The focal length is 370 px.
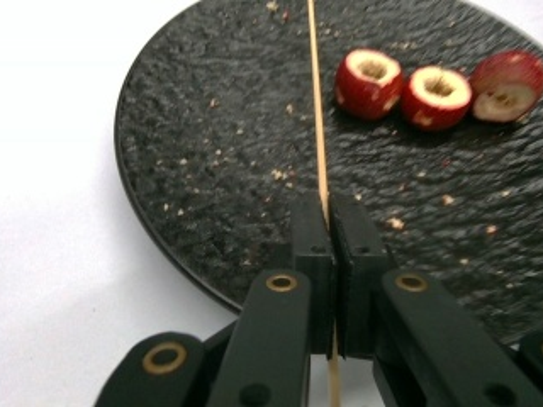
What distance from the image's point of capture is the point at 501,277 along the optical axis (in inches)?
4.84

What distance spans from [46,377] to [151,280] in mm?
43

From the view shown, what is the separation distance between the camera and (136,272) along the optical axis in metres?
0.139

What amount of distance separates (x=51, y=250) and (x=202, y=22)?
0.126 metres

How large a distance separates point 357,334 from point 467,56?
174 millimetres

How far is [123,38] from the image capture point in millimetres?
210

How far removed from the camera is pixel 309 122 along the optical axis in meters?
0.167

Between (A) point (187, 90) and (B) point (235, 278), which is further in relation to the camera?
(A) point (187, 90)

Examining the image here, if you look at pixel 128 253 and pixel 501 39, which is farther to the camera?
pixel 501 39

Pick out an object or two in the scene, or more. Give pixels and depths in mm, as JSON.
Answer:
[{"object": "thin wooden skewer", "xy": [319, 128], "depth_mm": 164}]

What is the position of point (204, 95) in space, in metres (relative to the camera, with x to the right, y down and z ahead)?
(-0.030, -0.048, 0.166)

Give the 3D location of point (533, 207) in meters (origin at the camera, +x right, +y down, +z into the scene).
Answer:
(0.104, 0.002, 0.140)

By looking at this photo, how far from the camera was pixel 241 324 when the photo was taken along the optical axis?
0.199 ft

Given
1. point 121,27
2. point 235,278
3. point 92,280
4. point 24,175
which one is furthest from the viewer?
point 121,27

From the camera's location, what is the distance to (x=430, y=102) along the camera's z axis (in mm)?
154

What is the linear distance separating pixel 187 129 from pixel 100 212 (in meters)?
0.049

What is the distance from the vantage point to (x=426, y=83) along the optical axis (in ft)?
0.531

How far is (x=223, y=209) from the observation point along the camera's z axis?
0.135 m
